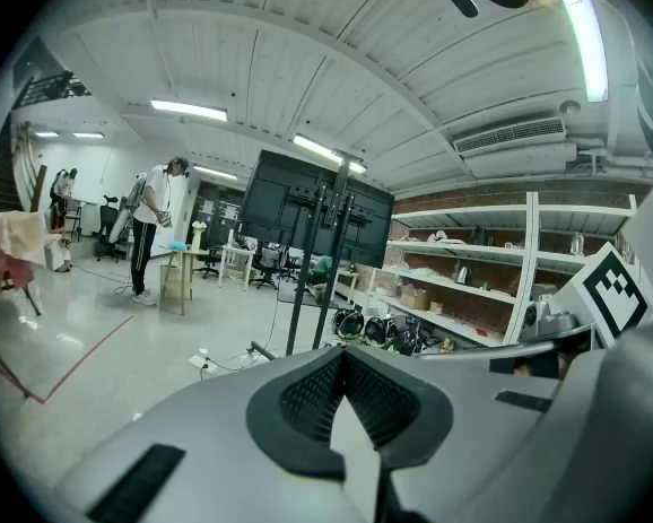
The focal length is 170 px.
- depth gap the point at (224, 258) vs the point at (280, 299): 166 cm
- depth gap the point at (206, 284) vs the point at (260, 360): 152 cm
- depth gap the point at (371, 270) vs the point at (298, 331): 169 cm
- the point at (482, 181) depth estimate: 174 cm
